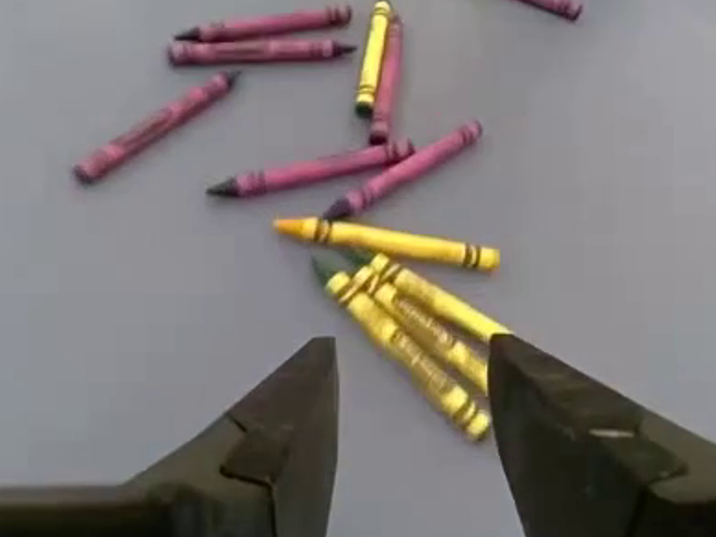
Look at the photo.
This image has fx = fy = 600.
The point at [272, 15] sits 30.3 cm from the camera.
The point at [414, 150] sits 27.3 cm from the camera.
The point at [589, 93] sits 31.5 cm from the camera.
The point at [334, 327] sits 22.4 cm from the camera.
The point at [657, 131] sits 30.6 cm from the camera.
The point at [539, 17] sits 34.5 cm from the camera.
